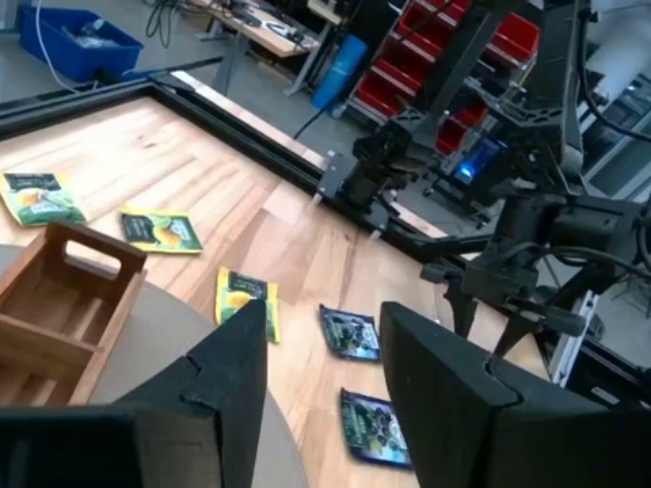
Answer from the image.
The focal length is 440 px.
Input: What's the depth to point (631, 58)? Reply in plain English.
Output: Point (631, 58) sits about 401 centimeters away.
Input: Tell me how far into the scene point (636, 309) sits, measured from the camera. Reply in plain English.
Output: The depth is 410 centimeters.
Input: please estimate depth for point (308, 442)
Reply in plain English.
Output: It's about 34 centimeters away.
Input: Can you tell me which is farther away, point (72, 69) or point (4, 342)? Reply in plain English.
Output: Point (72, 69), by depth.
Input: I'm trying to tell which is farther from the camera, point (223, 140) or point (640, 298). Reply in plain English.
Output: Point (640, 298) lies farther out.
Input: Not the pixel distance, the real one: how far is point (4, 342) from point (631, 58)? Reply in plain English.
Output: Around 498 centimeters.
